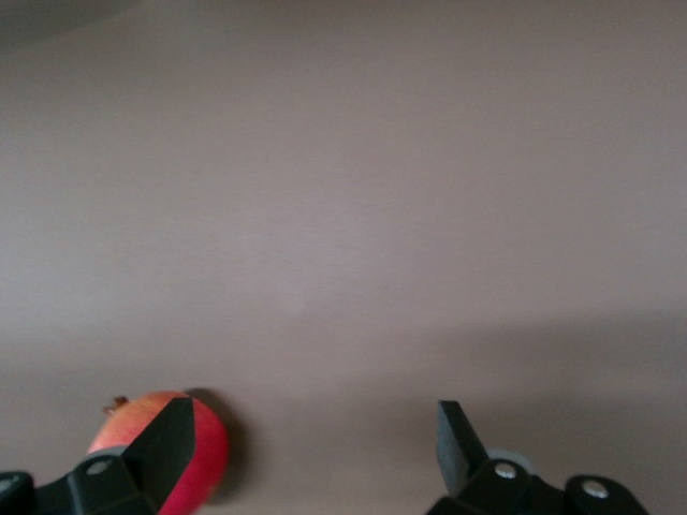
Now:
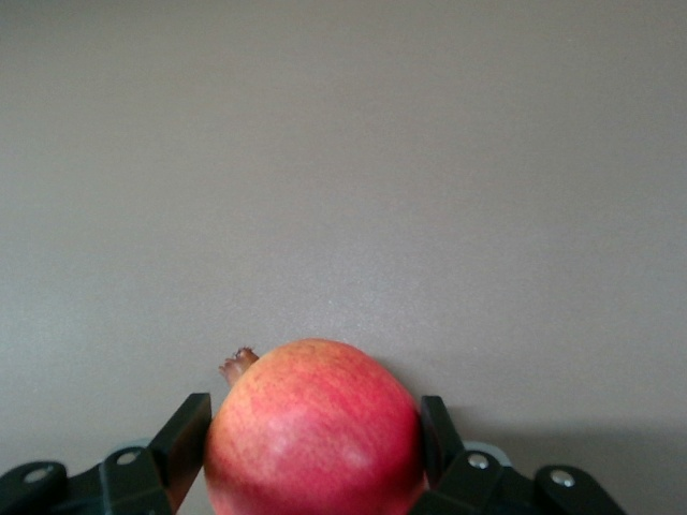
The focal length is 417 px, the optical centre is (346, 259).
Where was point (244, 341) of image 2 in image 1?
[117, 389]
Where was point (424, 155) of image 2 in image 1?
[222, 254]
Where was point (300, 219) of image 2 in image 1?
[145, 302]
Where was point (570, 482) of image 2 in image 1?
on the gripper
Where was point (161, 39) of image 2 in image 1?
[32, 144]
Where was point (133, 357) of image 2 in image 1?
[48, 401]
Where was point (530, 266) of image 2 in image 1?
[285, 337]
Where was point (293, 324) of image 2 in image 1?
[146, 377]
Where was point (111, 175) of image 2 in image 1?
[12, 265]
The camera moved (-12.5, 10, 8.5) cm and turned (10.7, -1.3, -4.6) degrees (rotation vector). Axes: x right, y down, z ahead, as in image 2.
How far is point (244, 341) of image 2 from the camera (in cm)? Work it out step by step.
In image 1: (117, 389)
Lens distortion: small
Corrected for the turn = (117, 389) rotated by (-10.7, 1.3, 4.6) degrees = (99, 458)
Shift in x = 99 - 244 = -145 px
Pixels from centre = 99 - 346 = -247 px
Depth = (focal length · move right - pixels from centre · move ahead) / shift = (417 · (-12.5) - (-247) · 8.5) / (-145) = (-5212.5 - (-2099.5)) / (-145) = -3113 / (-145) = 21.5 cm
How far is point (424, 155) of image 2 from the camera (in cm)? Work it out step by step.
In image 1: (222, 254)
Lens distortion: small
Corrected for the turn = (222, 254) rotated by (-10.7, 1.3, 4.6) degrees = (228, 323)
Shift in x = 228 - 424 = -196 px
Pixels from centre = 228 - 346 = -118 px
Depth = (focal length · move right - pixels from centre · move ahead) / shift = (417 · (-12.5) - (-118) · 8.5) / (-196) = (-5212.5 - (-1003)) / (-196) = -4209.5 / (-196) = 21.5 cm
